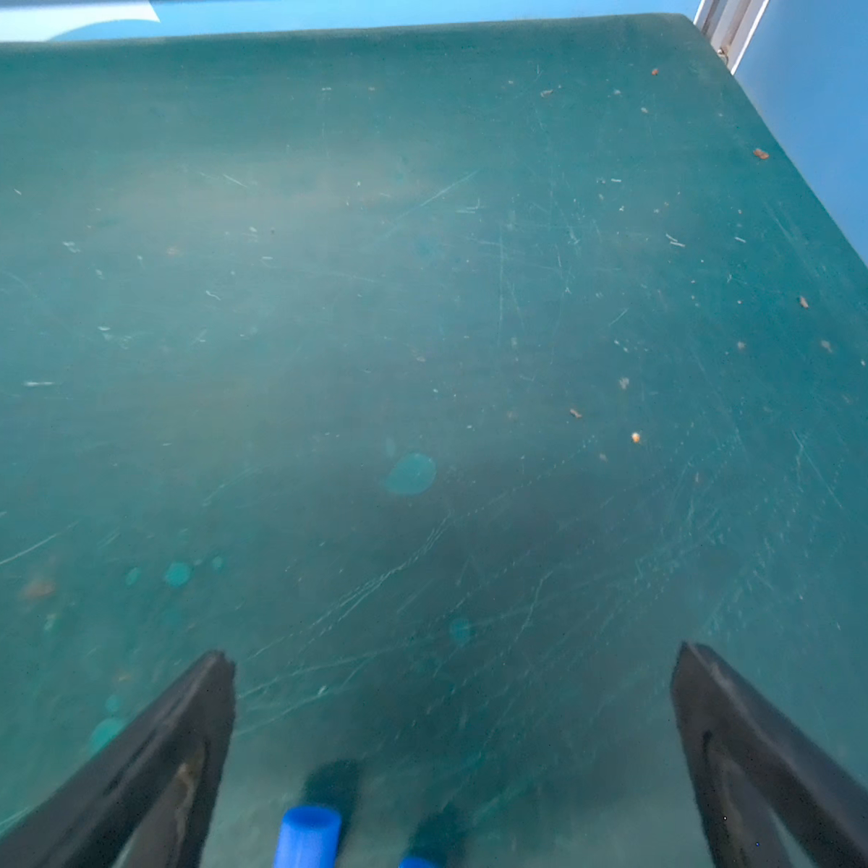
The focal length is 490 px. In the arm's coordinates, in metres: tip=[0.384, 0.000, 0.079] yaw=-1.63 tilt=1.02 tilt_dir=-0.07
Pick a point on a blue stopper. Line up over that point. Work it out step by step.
Blue stopper: pixel (310, 827)
Going straight down, the gripper lands at: (439, 702)
Offset right in the picture ≈ -0.033 m
Offset up in the picture ≈ -0.028 m
Picture right, in the arm's axes = (cos(yaw), sin(yaw)) = (cos(-1.63), sin(-1.63)) = (-0.059, -0.998)
Picture up, in the arm's axes = (-sin(yaw), cos(yaw)) = (0.998, -0.059)
Move = offset right · picture right + offset up · picture up = -0.033 · (-0.059, -0.998) + (-0.028) · (0.998, -0.059) = (-0.026, 0.035) m
New position = tip + move = (0.384, 0.000) + (-0.026, 0.035) = (0.358, 0.035) m
Length of the move = √((-0.026)² + 0.035²) = 0.044 m
Already lined up (within 0.02 m)? 0.044 ≥ 0.02, so no
